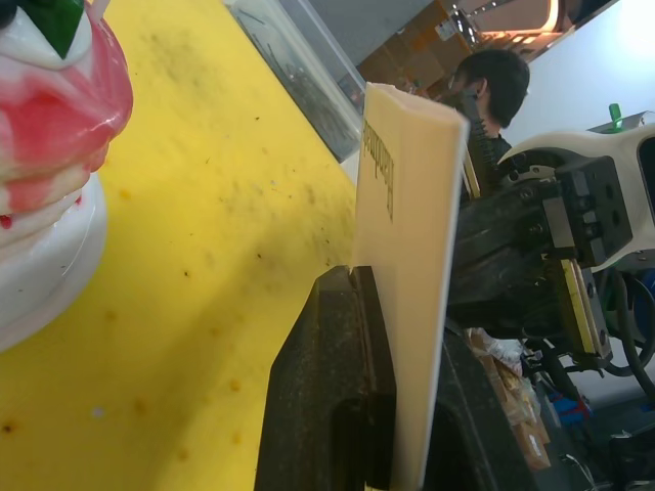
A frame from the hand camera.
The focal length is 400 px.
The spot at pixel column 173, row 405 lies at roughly 5.3 inches from the camera.
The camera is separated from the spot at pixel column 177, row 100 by 9.2 inches.
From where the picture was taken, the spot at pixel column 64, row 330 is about 4.7 inches away.
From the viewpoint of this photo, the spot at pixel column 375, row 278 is 3.0 inches away.
